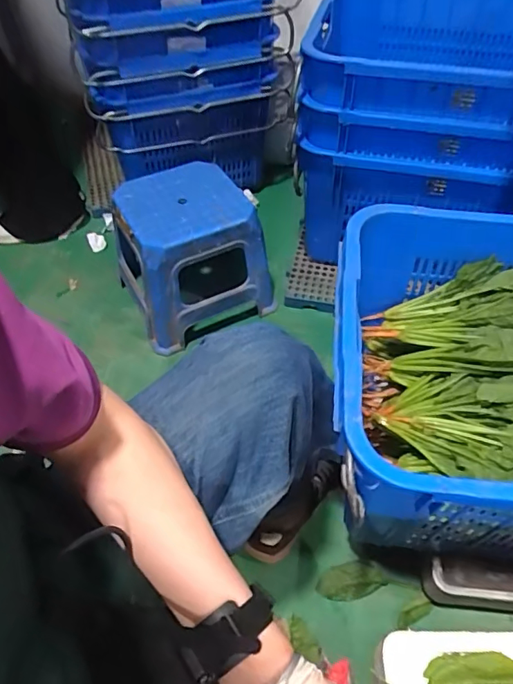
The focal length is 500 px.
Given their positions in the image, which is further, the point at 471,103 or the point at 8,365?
the point at 471,103

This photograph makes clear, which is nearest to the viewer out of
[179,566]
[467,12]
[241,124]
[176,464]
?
[179,566]

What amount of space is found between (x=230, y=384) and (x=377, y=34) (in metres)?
0.946

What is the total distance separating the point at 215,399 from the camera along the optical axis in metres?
0.410

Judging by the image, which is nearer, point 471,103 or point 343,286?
point 343,286

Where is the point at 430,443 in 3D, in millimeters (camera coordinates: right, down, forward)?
(225, 131, 642)

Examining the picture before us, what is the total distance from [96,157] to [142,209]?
1.819 feet

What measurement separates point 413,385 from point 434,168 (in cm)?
38.5

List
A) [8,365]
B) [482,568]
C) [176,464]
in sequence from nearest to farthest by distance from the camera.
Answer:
[8,365], [176,464], [482,568]

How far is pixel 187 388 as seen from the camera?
42.0 centimetres

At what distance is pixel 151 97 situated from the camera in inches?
40.67

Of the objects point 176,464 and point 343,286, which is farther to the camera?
point 343,286

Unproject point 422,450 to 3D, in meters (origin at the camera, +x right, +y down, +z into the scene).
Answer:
(0.215, 0.141, 0.641)

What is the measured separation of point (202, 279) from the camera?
47.26 inches

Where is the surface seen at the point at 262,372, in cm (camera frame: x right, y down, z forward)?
(0.5, 2.5, 40.6)

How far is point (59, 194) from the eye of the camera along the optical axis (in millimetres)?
1288

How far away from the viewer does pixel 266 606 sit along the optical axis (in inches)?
13.99

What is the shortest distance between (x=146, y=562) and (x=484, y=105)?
0.780 m

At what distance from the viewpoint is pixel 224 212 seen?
920 millimetres

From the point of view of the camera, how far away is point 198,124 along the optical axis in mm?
1125

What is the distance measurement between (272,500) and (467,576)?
1.334ft

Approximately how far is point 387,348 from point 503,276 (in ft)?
0.687

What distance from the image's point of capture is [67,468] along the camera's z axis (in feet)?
1.287
